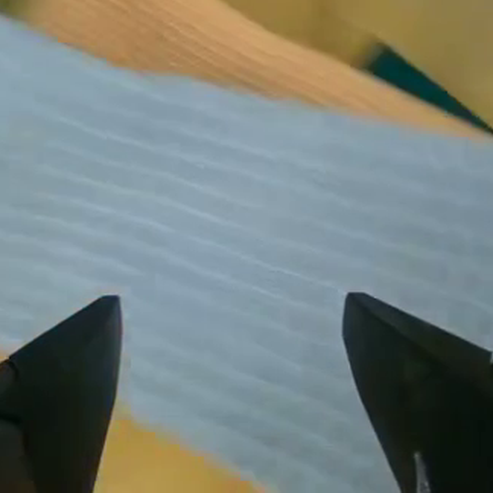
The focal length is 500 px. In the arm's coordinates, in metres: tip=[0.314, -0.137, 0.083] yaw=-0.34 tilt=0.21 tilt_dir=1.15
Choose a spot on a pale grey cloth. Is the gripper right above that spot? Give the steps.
Pale grey cloth: pixel (210, 235)
Spot straight below the gripper: (218, 279)
Gap right in the picture ≈ -0.002 m
Gap up in the picture ≈ 0.012 m
Picture right, in the arm's axes = (cos(yaw), sin(yaw)) = (cos(-0.34), sin(-0.34)) = (0.943, -0.333)
Picture up, in the arm's axes = (-sin(yaw), cos(yaw)) = (0.333, 0.943)
Move = gap right × picture right + gap up × picture up = -0.002 × (0.943, -0.333) + 0.012 × (0.333, 0.943) = (0.002, 0.012) m
Target = tip + move = (0.314, -0.137) + (0.002, 0.012) = (0.316, -0.125) m
Distance to move = √(0.002² + 0.012²) = 0.012 m
Lined up (within 0.02 m)? 0.012 < 0.02, so yes
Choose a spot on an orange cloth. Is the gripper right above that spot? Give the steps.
Orange cloth: pixel (134, 22)
Spot straight below the gripper: (218, 279)
Gap right in the picture ≈ -0.024 m
Gap up in the picture ≈ 0.075 m
Picture right, in the arm's axes = (cos(yaw), sin(yaw)) = (cos(-0.34), sin(-0.34)) = (0.943, -0.333)
Picture up, in the arm's axes = (-sin(yaw), cos(yaw)) = (0.333, 0.943)
Move = gap right × picture right + gap up × picture up = -0.024 × (0.943, -0.333) + 0.075 × (0.333, 0.943) = (0.002, 0.079) m
Target = tip + move = (0.314, -0.137) + (0.002, 0.079) = (0.316, -0.058) m
Distance to move = √(0.002² + 0.079²) = 0.079 m
Lined up (within 0.02 m)? 0.079 ≥ 0.02, so no
